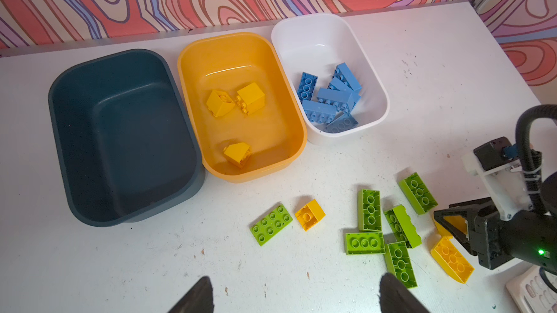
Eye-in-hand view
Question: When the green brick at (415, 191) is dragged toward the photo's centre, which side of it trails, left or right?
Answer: right

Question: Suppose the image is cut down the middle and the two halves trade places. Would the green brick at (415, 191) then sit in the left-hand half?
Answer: yes

